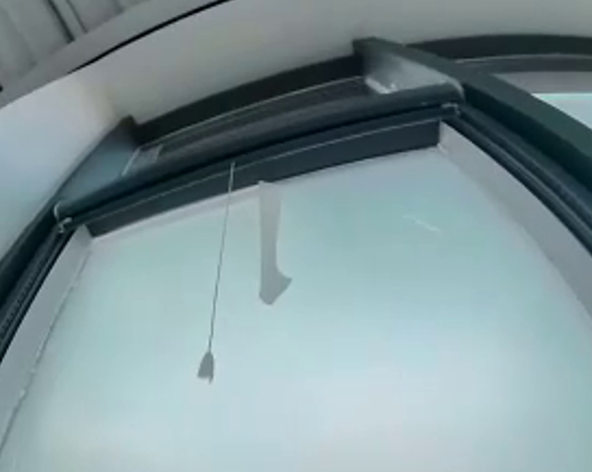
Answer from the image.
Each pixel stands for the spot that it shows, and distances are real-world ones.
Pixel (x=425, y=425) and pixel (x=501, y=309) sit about 6.2 inches from each other.
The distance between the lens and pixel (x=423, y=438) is 9.5 inches.
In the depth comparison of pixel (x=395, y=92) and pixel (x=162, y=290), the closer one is pixel (x=162, y=290).
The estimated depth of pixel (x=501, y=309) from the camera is 13.2 inches.
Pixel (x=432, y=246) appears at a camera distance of 16.8 inches.
